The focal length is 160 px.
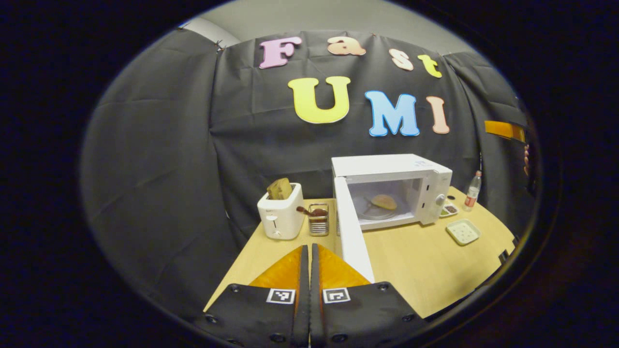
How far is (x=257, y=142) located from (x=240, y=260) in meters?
0.65

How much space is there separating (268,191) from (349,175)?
0.959 ft

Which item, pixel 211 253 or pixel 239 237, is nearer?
pixel 211 253

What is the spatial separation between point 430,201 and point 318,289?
1.914 ft

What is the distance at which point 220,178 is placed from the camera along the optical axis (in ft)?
2.73

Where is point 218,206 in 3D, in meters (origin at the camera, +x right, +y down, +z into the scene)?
(-0.538, 0.197, 0.788)

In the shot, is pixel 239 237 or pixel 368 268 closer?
pixel 368 268

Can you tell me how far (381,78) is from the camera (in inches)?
27.07

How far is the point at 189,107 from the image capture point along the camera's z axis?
20.82 inches

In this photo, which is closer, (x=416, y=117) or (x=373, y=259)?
(x=373, y=259)

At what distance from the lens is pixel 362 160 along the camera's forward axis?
61.9 cm

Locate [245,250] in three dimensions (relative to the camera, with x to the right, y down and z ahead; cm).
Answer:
(-23.5, 30.8, 47.7)

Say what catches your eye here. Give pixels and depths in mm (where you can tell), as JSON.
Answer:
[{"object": "microwave oven", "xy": [392, 190], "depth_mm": 669}, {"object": "table", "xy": [425, 270]}, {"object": "round glass plate", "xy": [374, 212]}]

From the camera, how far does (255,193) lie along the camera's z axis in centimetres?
89.7

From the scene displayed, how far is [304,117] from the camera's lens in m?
0.76

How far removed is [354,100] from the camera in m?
0.74

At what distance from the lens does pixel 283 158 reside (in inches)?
31.76

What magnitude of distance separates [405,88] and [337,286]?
3.694 ft
